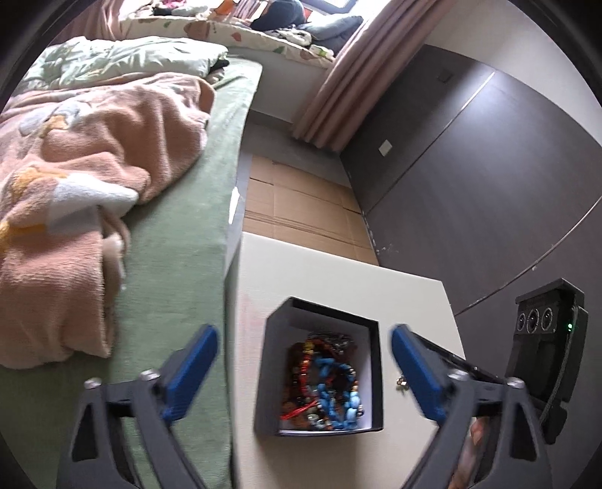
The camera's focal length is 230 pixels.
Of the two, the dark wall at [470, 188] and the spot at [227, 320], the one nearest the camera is the spot at [227, 320].
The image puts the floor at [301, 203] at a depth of 112.9 cm.
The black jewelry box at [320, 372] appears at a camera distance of 19.7 cm.
